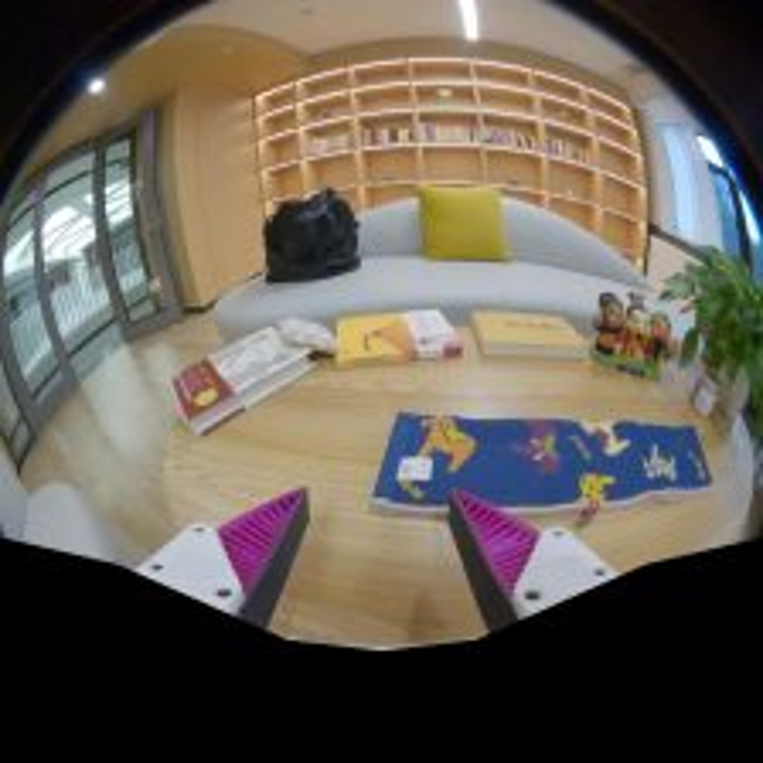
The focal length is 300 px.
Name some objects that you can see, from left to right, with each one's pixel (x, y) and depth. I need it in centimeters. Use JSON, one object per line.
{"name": "red and white book", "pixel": [219, 386], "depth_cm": 38.3}
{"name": "white patterned cloth", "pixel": [294, 332], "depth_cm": 45.1}
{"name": "black bag", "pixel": [318, 236], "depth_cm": 95.6}
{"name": "tan book", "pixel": [369, 338], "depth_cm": 49.6}
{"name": "yellow pillow", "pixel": [458, 223], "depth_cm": 113.6}
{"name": "tan book", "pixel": [495, 332], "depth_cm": 48.0}
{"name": "light gray sofa", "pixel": [560, 267], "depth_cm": 119.4}
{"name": "colorful figurine", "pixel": [608, 321], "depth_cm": 39.3}

